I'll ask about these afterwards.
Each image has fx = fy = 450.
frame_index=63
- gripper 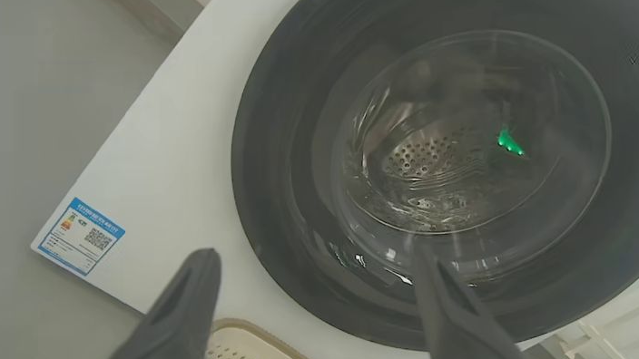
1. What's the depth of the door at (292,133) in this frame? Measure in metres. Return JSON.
{"answer_m": 0.416}
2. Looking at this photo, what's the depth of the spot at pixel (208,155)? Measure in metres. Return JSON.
{"answer_m": 0.457}
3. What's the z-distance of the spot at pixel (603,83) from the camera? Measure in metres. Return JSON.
{"answer_m": 0.411}
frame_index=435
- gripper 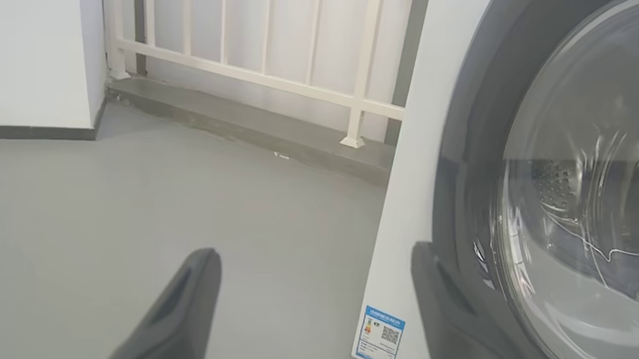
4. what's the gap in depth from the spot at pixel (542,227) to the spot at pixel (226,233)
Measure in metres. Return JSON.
{"answer_m": 0.511}
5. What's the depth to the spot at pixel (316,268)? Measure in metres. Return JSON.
{"answer_m": 0.957}
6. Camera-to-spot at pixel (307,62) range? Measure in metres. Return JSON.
{"answer_m": 1.437}
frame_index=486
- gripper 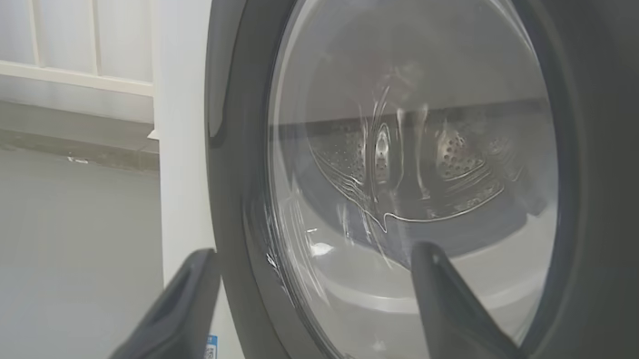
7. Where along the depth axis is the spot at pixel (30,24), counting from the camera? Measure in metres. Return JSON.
{"answer_m": 1.214}
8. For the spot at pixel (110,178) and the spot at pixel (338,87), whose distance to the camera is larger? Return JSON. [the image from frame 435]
{"answer": "spot at pixel (338,87)"}
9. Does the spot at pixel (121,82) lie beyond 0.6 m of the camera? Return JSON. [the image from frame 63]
{"answer": true}
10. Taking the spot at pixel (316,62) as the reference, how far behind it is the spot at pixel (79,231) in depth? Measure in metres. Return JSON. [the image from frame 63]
{"answer_m": 0.133}
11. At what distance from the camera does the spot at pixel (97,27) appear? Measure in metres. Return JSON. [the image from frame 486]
{"answer_m": 1.212}
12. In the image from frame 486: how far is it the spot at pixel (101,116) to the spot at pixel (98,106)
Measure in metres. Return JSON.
{"answer_m": 0.037}
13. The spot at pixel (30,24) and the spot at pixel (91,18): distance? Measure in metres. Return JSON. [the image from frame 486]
{"answer_m": 0.179}
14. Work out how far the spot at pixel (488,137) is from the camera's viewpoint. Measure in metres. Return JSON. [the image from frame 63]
{"answer_m": 0.493}
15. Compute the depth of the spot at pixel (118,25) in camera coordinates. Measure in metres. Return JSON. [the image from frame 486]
{"answer_m": 1.206}
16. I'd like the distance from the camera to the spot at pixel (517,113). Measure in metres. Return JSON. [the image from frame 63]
{"answer_m": 0.467}
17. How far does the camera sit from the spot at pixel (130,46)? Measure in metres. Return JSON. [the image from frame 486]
{"answer_m": 1.232}
